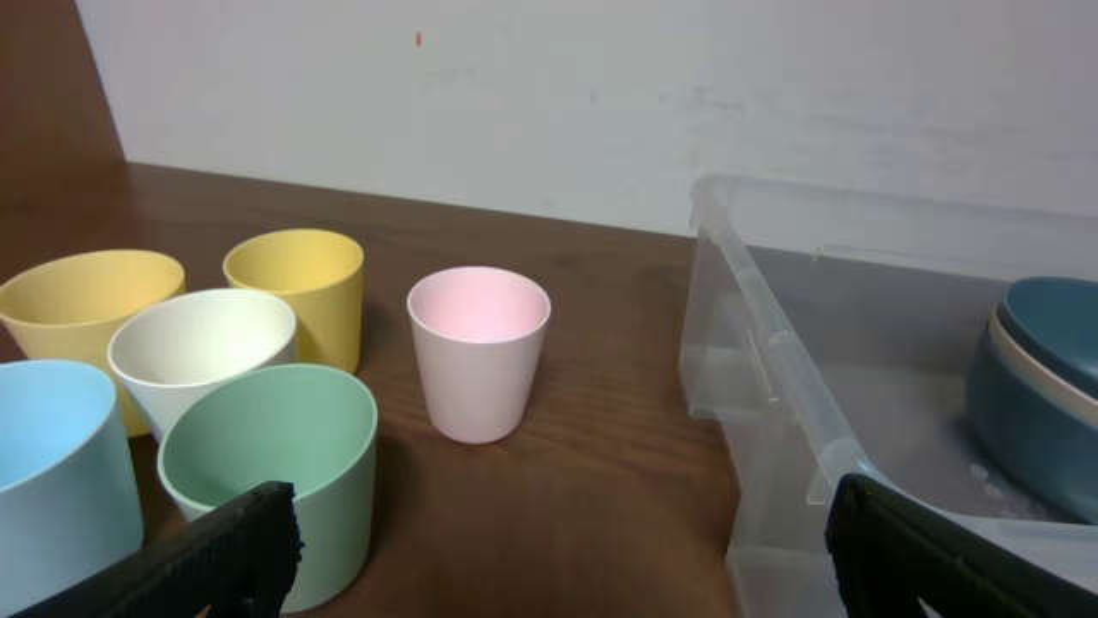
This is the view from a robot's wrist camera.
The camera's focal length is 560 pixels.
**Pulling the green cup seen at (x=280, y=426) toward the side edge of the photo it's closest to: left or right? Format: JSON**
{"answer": "left"}

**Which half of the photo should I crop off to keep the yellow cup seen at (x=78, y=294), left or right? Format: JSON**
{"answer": "right"}

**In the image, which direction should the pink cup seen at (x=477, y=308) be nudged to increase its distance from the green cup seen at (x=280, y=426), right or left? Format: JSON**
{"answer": "right"}

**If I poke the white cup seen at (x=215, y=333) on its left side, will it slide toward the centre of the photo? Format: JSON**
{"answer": "yes"}

